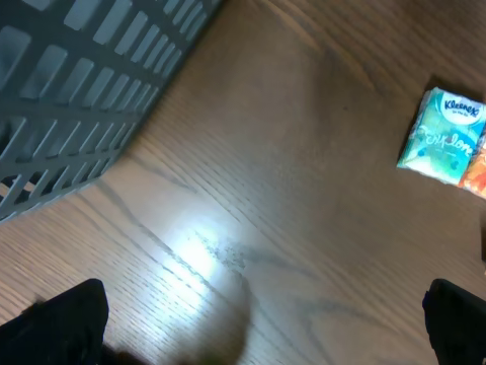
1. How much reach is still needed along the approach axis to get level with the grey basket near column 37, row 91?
8 cm
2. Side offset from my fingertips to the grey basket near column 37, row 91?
Left by 10 cm
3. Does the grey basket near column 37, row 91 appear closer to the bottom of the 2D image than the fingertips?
No
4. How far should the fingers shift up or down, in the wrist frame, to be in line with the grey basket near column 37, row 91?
Up by 4 cm
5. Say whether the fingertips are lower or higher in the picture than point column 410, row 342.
Higher
